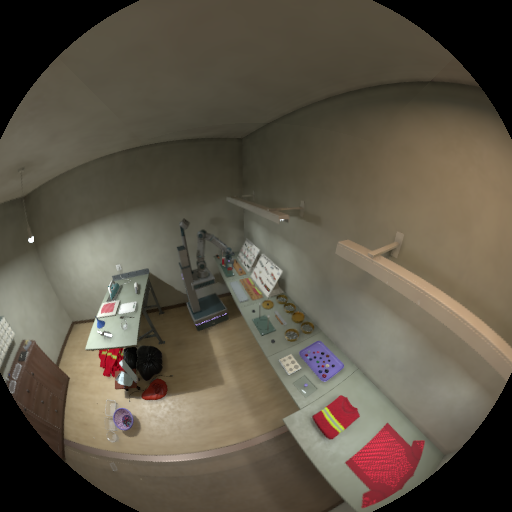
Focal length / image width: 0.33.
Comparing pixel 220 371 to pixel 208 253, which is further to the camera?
pixel 208 253

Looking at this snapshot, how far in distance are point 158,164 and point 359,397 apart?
2870 mm

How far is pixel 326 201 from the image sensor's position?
0.955m

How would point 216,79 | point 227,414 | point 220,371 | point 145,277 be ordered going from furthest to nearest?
point 145,277 → point 220,371 → point 227,414 → point 216,79

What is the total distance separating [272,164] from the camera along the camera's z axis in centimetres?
141.0

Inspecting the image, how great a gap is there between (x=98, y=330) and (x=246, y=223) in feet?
7.462

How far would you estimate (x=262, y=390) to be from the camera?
4.543 feet

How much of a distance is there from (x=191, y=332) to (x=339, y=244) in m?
2.224

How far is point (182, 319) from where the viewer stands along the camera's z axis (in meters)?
2.291

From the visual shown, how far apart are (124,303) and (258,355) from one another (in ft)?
5.565

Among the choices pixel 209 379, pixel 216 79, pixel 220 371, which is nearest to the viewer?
pixel 216 79

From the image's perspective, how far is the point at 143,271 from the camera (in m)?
2.055

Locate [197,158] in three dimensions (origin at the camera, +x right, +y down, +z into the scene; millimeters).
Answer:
(-730, -1217, 1789)

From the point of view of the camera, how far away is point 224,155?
190.7 centimetres

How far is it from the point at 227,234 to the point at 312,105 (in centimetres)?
193.7

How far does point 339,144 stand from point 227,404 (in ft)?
7.556

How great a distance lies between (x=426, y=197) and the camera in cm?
40.0

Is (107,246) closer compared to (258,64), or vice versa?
(258,64)

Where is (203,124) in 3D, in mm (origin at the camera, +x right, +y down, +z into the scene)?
(-491, -1231, 1199)

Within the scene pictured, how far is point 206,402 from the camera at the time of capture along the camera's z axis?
4.004 ft

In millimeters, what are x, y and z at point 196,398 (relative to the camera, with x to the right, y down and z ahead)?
(-619, 1483, 1246)

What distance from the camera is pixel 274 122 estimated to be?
119.2 centimetres

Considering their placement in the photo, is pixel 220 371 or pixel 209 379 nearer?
pixel 209 379
